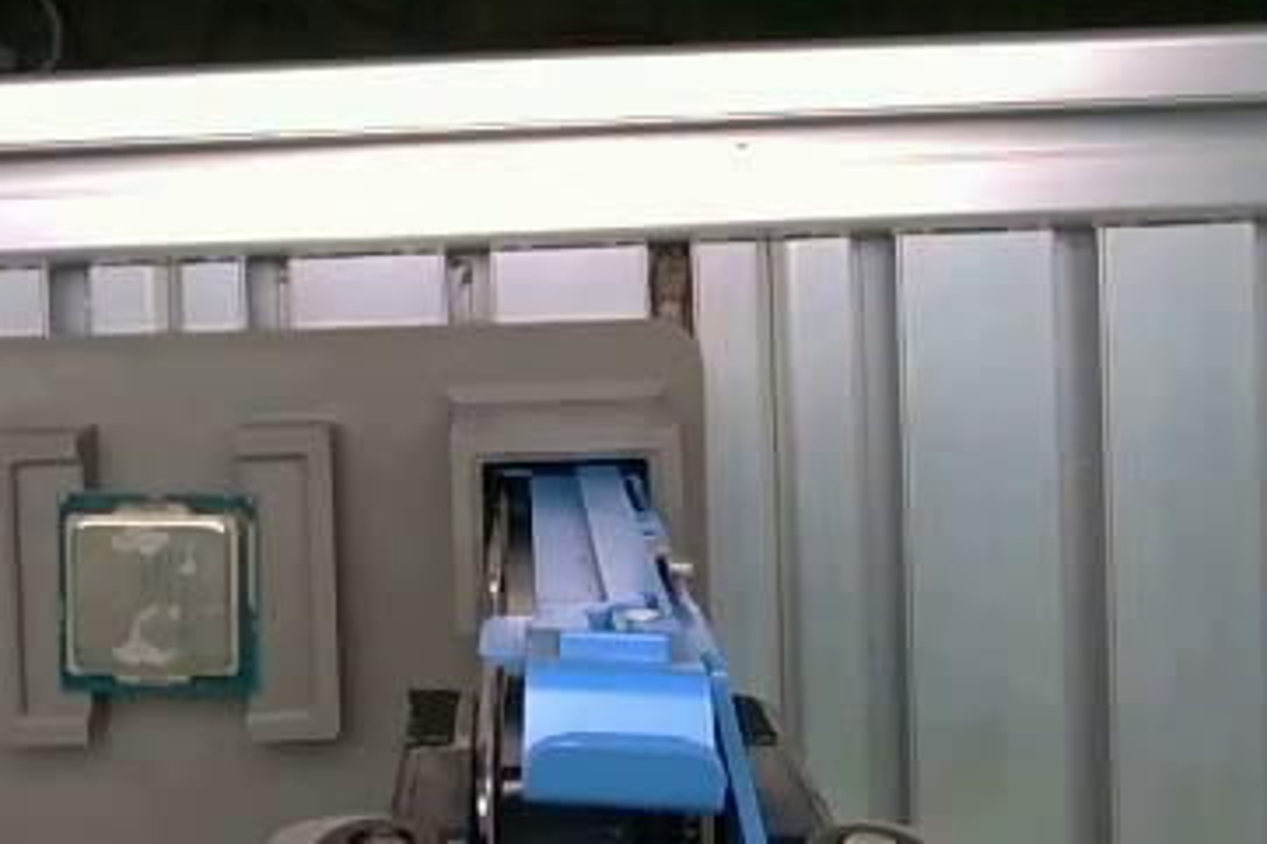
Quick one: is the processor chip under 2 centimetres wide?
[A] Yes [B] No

[B] No

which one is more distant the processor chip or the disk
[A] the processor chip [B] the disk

[A] the processor chip

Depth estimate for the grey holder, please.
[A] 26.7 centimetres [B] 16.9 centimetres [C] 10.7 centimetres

[A] 26.7 centimetres

